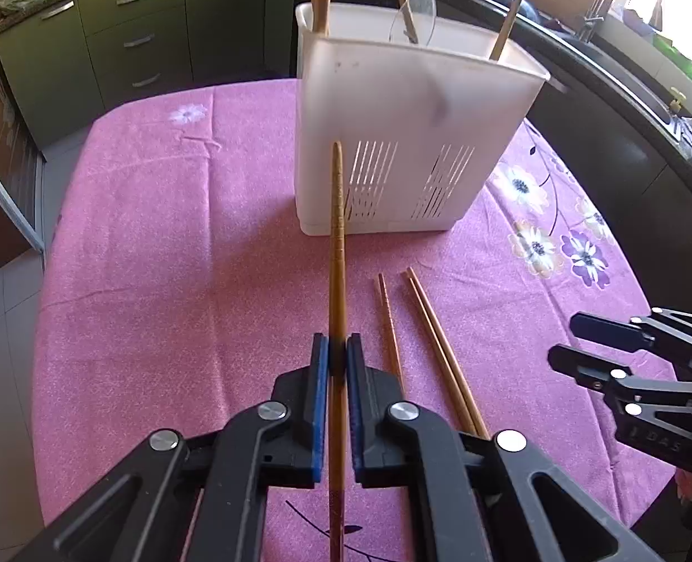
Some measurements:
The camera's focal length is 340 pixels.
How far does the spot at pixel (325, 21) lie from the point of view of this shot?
0.118 meters
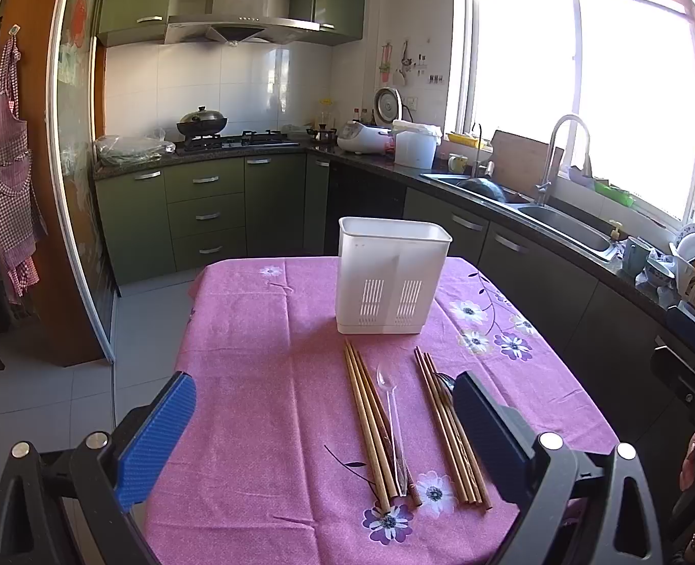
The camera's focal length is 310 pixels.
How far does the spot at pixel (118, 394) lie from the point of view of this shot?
1.008 meters
